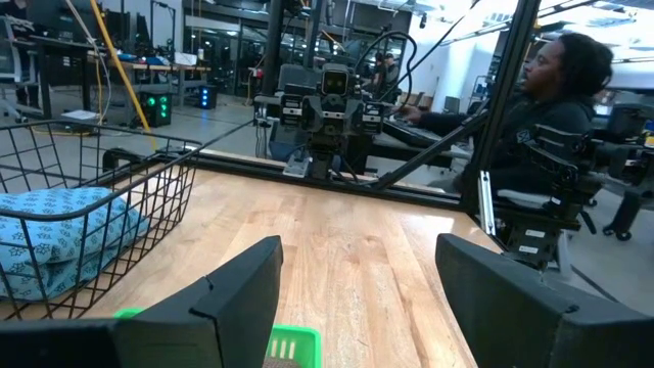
**ok so pixel x=12, y=224 and pixel x=391, y=207, which one is further away from the camera in this shot**
pixel x=391, y=207

**is pixel x=167, y=284 further away than 0.5 m from cam**
no

**Can you tell if pixel x=217, y=83 is more than 3 m away from the camera?**
yes

**is pixel x=439, y=18 closer than 10 m to the camera**
yes

**Give me the range from the camera to pixel x=618, y=287.**
2.31 m

**Need depth of pixel x=411, y=128 from the camera.**
1.29 m

**Tell me the distance between pixel x=618, y=287 and pixel x=217, y=83.**
5.37 m

